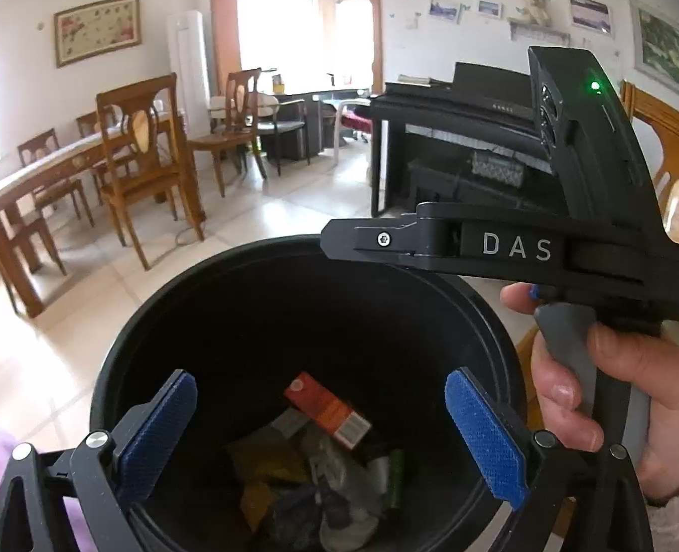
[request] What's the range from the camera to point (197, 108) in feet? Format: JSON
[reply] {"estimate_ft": 8.5}
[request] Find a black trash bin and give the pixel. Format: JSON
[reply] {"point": [215, 275]}
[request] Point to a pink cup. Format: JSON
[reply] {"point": null}
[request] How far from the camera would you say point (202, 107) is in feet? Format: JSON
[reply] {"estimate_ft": 8.6}
